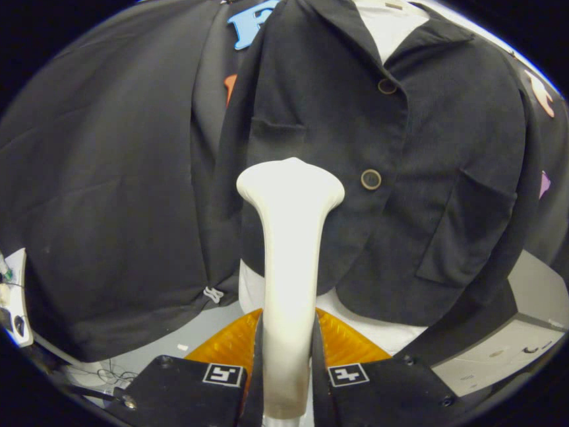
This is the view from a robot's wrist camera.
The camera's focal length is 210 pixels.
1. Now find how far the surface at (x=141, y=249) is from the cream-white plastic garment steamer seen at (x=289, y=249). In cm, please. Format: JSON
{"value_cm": 93.1}
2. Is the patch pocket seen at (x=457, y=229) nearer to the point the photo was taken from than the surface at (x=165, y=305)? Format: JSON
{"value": true}
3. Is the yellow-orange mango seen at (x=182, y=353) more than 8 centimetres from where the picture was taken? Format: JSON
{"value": null}
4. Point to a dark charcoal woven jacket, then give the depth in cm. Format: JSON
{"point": [378, 169], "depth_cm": 20.0}
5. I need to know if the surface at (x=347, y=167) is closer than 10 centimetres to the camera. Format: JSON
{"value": false}
